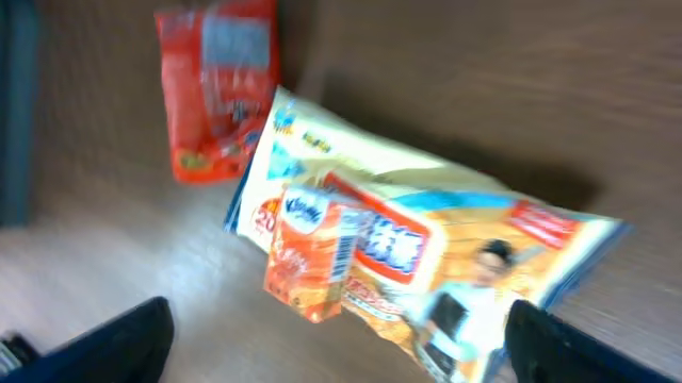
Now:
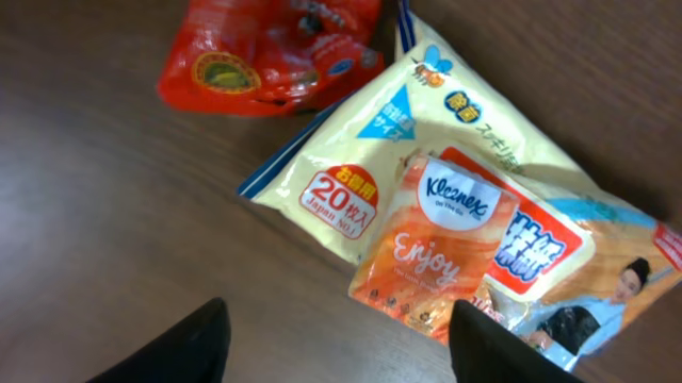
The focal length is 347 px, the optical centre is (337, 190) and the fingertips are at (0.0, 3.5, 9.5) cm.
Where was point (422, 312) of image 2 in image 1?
[294, 297]
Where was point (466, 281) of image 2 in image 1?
[313, 271]
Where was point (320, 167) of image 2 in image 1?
[255, 204]
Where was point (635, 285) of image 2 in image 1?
[499, 267]
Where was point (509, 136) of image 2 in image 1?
[362, 154]
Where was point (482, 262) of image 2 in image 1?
[324, 255]
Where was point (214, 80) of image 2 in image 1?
[188, 165]
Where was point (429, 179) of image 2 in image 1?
[287, 200]
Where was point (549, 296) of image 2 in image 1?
[430, 284]
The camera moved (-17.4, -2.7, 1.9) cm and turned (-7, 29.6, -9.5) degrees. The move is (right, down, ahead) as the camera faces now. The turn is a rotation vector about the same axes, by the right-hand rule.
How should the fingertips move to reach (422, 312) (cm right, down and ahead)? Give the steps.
Match in image 1: (294, 297)
Lens distortion: small
Without the rotation = (294, 297) rotated by (7, -29.6, 9.5) degrees = (65, 244)
Shift in x = 65 - 422 = -357 px
Pixels from centre = 65 - 337 = -272 px
Depth = (focal length * move right - pixels from centre * move ahead) / shift = (347 * (-17.4) - (-272) * 1.9) / (-357) = (-6037.8 - (-516.8)) / (-357) = -5521 / (-357) = 15.5 cm
Right of the camera = (x - centre x) * depth / focal length = (422 - 337) * 15.5 / 347 = 3.8 cm
Down from the camera = (y - centre y) * depth / focal length = (312 - 190) * 15.5 / 347 = 5.4 cm
Offset = (right, down, depth) - fingertips = (3.8, 5.4, 15.5) - (0.0, 3.5, 9.5) = (3.8, 1.9, 6.0) cm
Between the fingers? no
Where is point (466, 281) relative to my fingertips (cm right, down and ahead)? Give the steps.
Match in image 1: (313, 271)
Lens distortion: small
Without the rotation = (313, 271) rotated by (7, -29.6, 9.5) degrees = (97, 216)
Shift in x = 97 - 466 = -369 px
Pixels from centre = 97 - 337 = -240 px
Depth = (focal length * move right - pixels from centre * move ahead) / shift = (347 * (-17.4) - (-240) * 1.9) / (-369) = (-6037.8 - (-456)) / (-369) = -5581.8 / (-369) = 15.1 cm
Right of the camera = (x - centre x) * depth / focal length = (466 - 337) * 15.1 / 347 = 5.6 cm
Down from the camera = (y - centre y) * depth / focal length = (281 - 190) * 15.1 / 347 = 4.0 cm
Offset = (right, down, depth) - fingertips = (5.6, 4.0, 15.1) - (0.0, 3.5, 9.5) = (5.6, 0.5, 5.6) cm
Between the fingers? no
